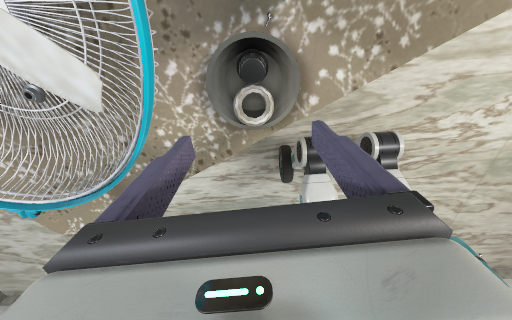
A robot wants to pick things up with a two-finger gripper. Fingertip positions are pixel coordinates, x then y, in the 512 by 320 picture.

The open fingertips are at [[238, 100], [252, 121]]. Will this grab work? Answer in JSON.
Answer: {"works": false, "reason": "too_narrow"}

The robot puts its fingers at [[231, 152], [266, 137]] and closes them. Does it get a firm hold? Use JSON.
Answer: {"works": false, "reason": "misses"}

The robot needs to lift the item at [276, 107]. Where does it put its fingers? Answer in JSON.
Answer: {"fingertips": [[229, 85], [277, 83]]}

